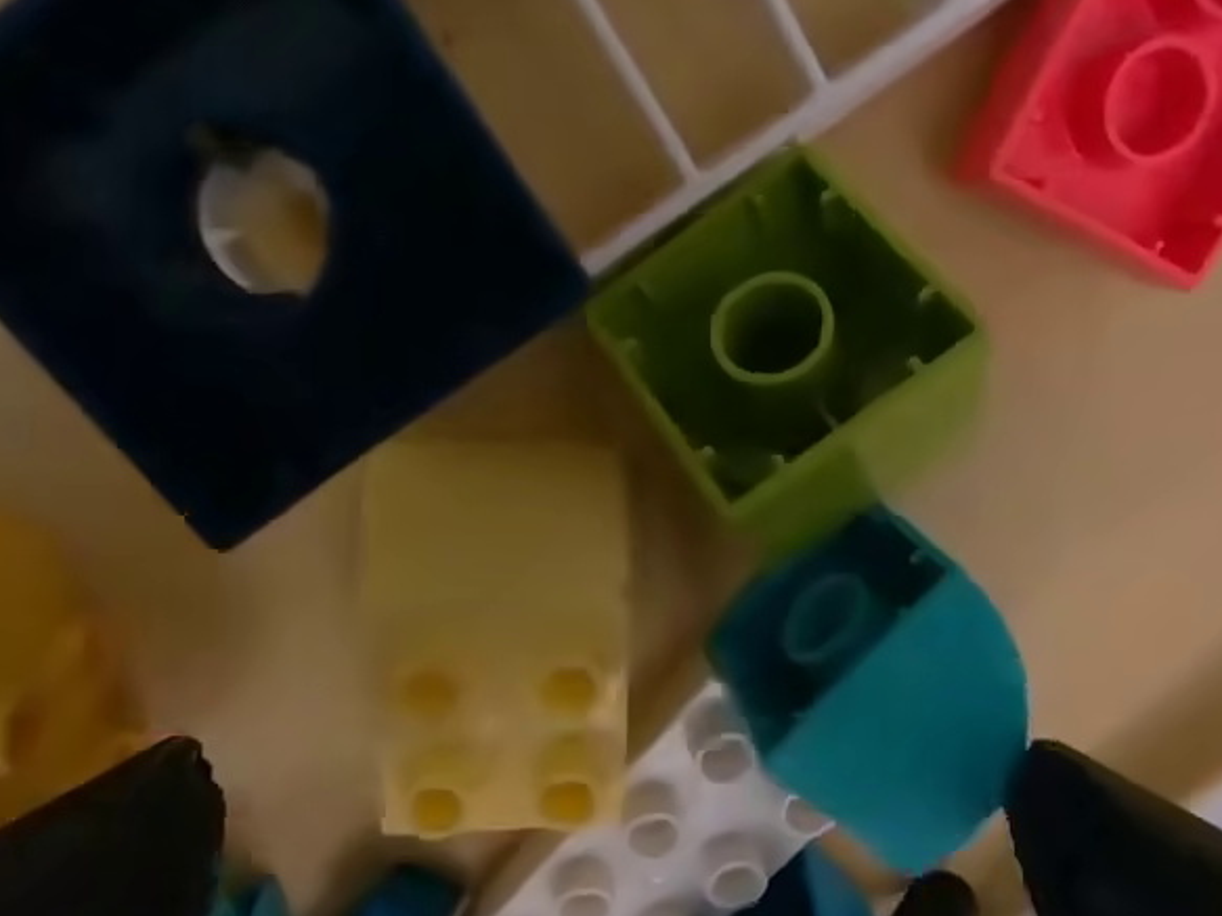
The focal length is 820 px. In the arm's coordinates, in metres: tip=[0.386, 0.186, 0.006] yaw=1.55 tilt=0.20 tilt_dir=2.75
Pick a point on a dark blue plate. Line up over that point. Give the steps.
Dark blue plate: pixel (338, 420)
Going straight down, the gripper lands at: (604, 748)
Gap right in the picture: about -0.020 m
Gap up in the picture: about 0.049 m
Picture right, in the arm's axes = (cos(yaw), sin(yaw)) = (cos(1.55), sin(1.55)) = (0.021, 1.000)
Picture up, in the arm's axes = (-sin(yaw), cos(yaw)) = (-1.000, 0.021)
Move = gap right * picture right + gap up * picture up = -0.020 * (0.021, 1.000) + 0.049 * (-1.000, 0.021) = (-0.049, -0.019) m
New position = tip + move = (0.386, 0.186) + (-0.049, -0.019) = (0.337, 0.167) m
Distance to move = sqrt((-0.049)^2 + (-0.019)^2) = 0.053 m
Lined up to begin with (within 0.02 m)? 0.053 >= 0.02, so no
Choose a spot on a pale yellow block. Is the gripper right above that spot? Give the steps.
Pale yellow block: pixel (497, 631)
Going straight down, the gripper lands at: (604, 748)
Gap right in the picture: about -0.012 m
Gap up in the picture: about 0.016 m
Picture right, in the arm's axes = (cos(yaw), sin(yaw)) = (cos(1.55), sin(1.55)) = (0.021, 1.000)
Picture up, in the arm's axes = (-sin(yaw), cos(yaw)) = (-1.000, 0.021)
Move = gap right * picture right + gap up * picture up = -0.012 * (0.021, 1.000) + 0.016 * (-1.000, 0.021) = (-0.016, -0.012) m
New position = tip + move = (0.386, 0.186) + (-0.016, -0.012) = (0.370, 0.174) m
Distance to move = sqrt((-0.016)^2 + (-0.012)^2) = 0.02000 m
Lined up (within 0.02 m)? 0.02000 >= 0.02, so no
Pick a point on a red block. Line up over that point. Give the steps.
Red block: pixel (1132, 116)
Going straight down, the gripper lands at: (604, 748)
Gap right in the picture: about 0.061 m
Gap up in the picture: about 0.075 m
Picture right, in the arm's axes = (cos(yaw), sin(yaw)) = (cos(1.55), sin(1.55)) = (0.021, 1.000)
Picture up, in the arm's axes = (-sin(yaw), cos(yaw)) = (-1.000, 0.021)
Move = gap right * picture right + gap up * picture up = 0.061 * (0.021, 1.000) + 0.075 * (-1.000, 0.021) = (-0.074, 0.063) m
New position = tip + move = (0.386, 0.186) + (-0.074, 0.063) = (0.312, 0.249) m
Distance to move = sqrt((-0.074)^2 + 0.063^2) = 0.097 m
Lined up to begin with (within 0.02 m)? 0.097 >= 0.02, so no
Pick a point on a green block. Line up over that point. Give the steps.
Green block: pixel (787, 336)
Going straight down, the gripper lands at: (604, 748)
Gap right in the picture: about 0.022 m
Gap up in the picture: about 0.050 m
Picture right, in the arm's axes = (cos(yaw), sin(yaw)) = (cos(1.55), sin(1.55)) = (0.021, 1.000)
Picture up, in the arm's axes = (-sin(yaw), cos(yaw)) = (-1.000, 0.021)
Move = gap right * picture right + gap up * picture up = 0.022 * (0.021, 1.000) + 0.050 * (-1.000, 0.021) = (-0.050, 0.023) m
New position = tip + move = (0.386, 0.186) + (-0.050, 0.023) = (0.336, 0.209) m
Distance to move = sqrt((-0.050)^2 + 0.023^2) = 0.055 m
Lined up to begin with (within 0.02 m)? 0.055 >= 0.02, so no
